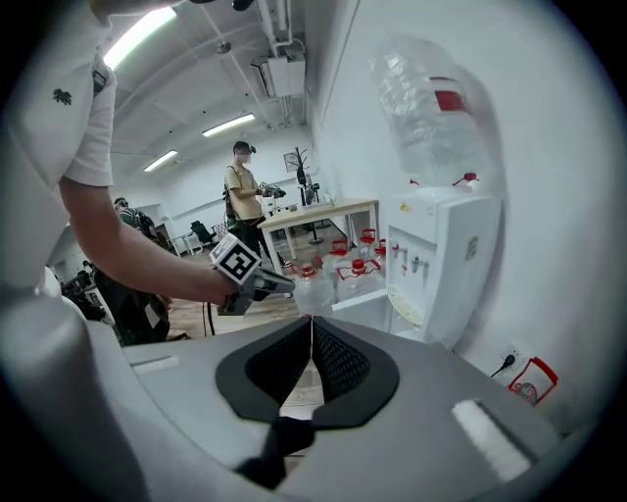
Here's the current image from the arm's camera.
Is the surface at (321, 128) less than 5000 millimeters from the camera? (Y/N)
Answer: Y
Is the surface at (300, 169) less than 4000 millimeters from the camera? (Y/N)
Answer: Y
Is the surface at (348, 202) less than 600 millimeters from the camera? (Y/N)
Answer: N
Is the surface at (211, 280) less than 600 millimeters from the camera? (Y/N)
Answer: Y
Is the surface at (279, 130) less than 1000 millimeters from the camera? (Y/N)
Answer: N
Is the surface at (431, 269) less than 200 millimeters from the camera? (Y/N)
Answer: N
